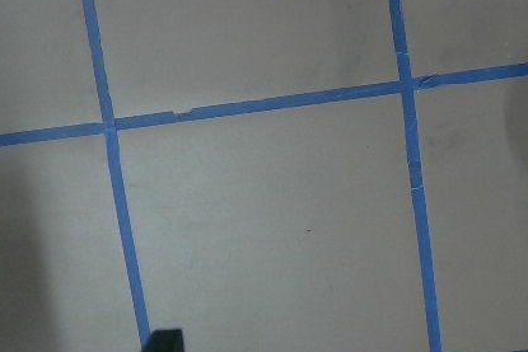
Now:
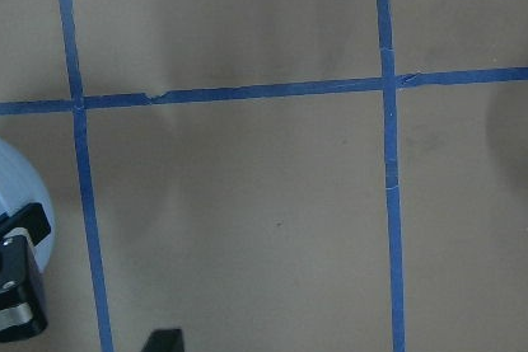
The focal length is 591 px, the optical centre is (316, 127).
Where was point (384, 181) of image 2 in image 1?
[409, 181]
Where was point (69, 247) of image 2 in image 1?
[108, 264]
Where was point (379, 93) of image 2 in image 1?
[398, 96]
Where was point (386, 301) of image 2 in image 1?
[419, 300]
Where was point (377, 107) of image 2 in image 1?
[397, 110]
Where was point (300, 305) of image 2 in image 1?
[335, 309]
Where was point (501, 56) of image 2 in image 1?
[515, 52]
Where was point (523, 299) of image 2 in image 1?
out of view
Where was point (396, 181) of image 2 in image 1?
[420, 180]
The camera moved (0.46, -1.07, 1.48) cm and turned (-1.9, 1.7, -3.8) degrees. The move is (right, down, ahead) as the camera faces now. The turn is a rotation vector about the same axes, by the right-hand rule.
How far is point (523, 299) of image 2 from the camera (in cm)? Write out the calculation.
Same point in image 1: out of view, so can't triangulate
Estimated depth ~ 48.3 cm
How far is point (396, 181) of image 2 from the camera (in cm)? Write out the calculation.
Same point in image 1: (420, 180)
Lens distortion: small
Without the rotation = (420, 180) rotated by (1.9, -1.7, 3.8) degrees = (399, 166)
Shift in y = 166 - 181 = -15 px
Pixels from centre = 166 - 127 = 39 px
Depth = (focal length * move down - pixels from centre * move ahead) / shift = (591 * (-1.07) - 39 * 1.48) / (-15) = (-632.37 - 57.72) / (-15) = -690.09 / (-15) = 46.0 cm
